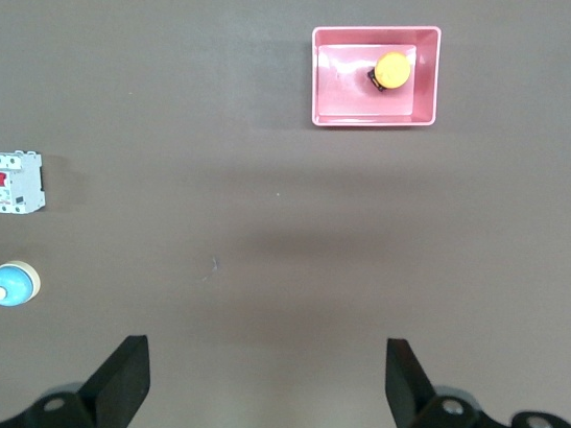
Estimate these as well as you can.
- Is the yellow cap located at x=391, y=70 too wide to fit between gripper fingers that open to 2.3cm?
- Yes.
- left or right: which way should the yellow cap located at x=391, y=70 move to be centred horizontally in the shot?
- Left.
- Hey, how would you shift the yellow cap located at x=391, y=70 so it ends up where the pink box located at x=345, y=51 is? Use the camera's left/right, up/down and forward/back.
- 4.3cm to the left, 4.9cm up, 7.7cm forward.
